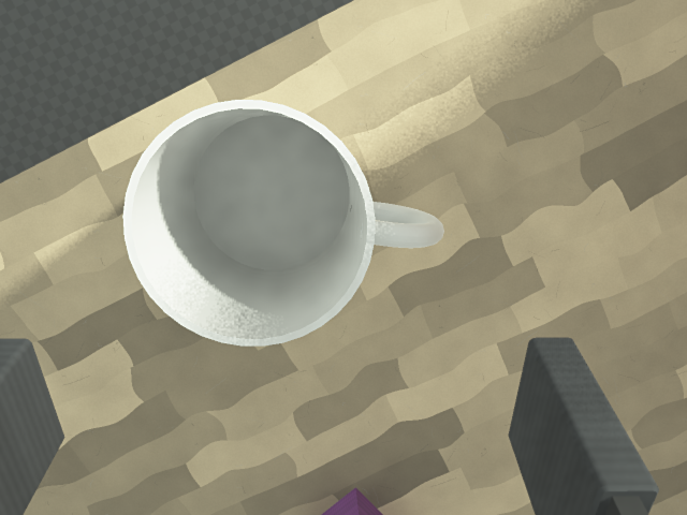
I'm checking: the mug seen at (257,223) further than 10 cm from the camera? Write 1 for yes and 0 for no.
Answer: 1
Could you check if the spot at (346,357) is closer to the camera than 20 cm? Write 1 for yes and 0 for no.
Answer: 0
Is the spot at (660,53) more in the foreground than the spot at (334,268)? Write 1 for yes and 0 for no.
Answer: 0
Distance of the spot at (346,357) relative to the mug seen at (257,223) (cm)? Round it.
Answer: 10 cm
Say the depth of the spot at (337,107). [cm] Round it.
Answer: 30 cm
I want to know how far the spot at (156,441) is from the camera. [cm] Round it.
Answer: 34 cm
